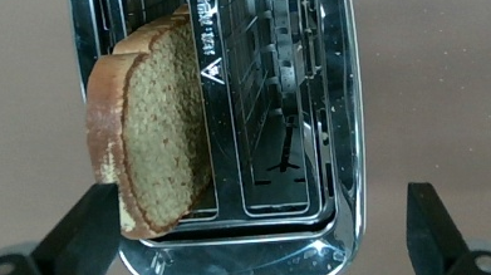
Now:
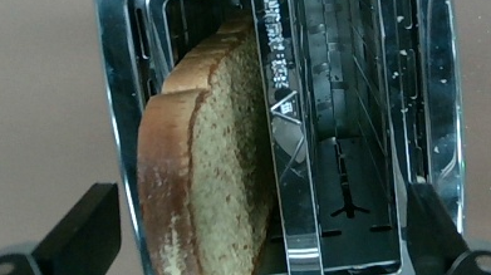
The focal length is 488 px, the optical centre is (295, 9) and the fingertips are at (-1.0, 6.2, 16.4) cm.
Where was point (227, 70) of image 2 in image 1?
[172, 42]
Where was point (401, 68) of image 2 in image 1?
[305, 42]
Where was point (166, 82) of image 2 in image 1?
[116, 46]
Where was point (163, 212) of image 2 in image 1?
[103, 139]
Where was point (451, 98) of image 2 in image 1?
[344, 67]
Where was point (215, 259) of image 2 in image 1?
[147, 182]
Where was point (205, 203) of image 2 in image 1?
[139, 138]
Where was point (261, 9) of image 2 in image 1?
out of view
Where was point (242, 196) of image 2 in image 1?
[183, 144]
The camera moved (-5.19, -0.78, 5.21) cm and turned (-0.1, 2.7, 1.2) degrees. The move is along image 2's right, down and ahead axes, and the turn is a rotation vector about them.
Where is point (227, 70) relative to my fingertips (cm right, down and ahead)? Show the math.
Match in image 1: (172, 42)
Lens distortion: small
Without the rotation = (172, 42) rotated by (0.1, -2.7, -1.2) degrees = (148, 44)
Parallax in x = 148 - 227 = -79 px
Pixels from centre = 148 - 295 = -147 px
Depth = (focal length * move right - pixels from centre * move ahead) / parallax = (488 * (-5.19) - (-147) * 5.21) / (-79) = (-2532.72 - (-765.87)) / (-79) = -1766.85 / (-79) = 22.4 cm
Right of the camera = (x - centre x) * depth / focal length = (227 - 295) * 22.4 / 488 = -3.1 cm
Down from the camera = (y - centre y) * depth / focal length = (70 - 9) * 22.4 / 488 = 2.8 cm
From the fingertips = (right, down, depth) - fingertips = (-3.1, 2.8, 22.4) - (-1.0, 6.2, 16.4) = (-2.1, -3.4, 6.0) cm
Between the fingers? no
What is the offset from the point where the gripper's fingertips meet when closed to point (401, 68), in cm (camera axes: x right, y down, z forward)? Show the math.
Match in image 1: (305, 42)
Lens distortion: small
Without the rotation = (305, 42) rotated by (0.1, -2.7, -1.2) degrees = (283, 41)
Parallax in x = 283 - 401 = -118 px
Pixels from centre = 283 - 295 = -12 px
Depth = (focal length * move right - pixels from centre * move ahead) / parallax = (488 * (-5.19) - (-12) * 5.21) / (-118) = (-2532.72 - (-62.52)) / (-118) = -2470.2 / (-118) = 20.9 cm
Right of the camera = (x - centre x) * depth / focal length = (401 - 295) * 20.9 / 488 = 4.5 cm
Down from the camera = (y - centre y) * depth / focal length = (68 - 9) * 20.9 / 488 = 2.5 cm
From the fingertips = (right, down, depth) - fingertips = (4.5, 2.5, 20.9) - (-1.0, 6.2, 16.4) = (5.5, -3.7, 4.5) cm
Between the fingers? no
